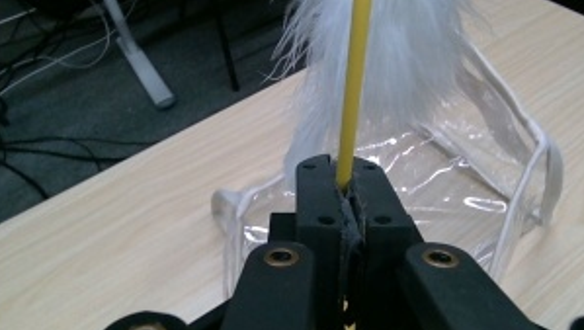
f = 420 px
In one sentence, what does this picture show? A black gripper grasps a thin yellow stick over a pale wooden table, with white fluffy material and a clear plastic pouch behind it.
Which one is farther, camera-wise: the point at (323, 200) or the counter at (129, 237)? the counter at (129, 237)
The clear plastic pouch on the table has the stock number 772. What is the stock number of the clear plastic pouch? 772
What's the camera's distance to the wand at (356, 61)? 0.087 m
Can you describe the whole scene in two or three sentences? A black robotic gripper holds a thin yellow stick upright above a light wood-grain tabletop. Behind it are some fluffy white, fur-like material and a clear plastic bag or pouch with white edging. Beyond the table, dark flooring with loose cables and a metal furniture leg can be seen.
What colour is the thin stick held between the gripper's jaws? Yellow
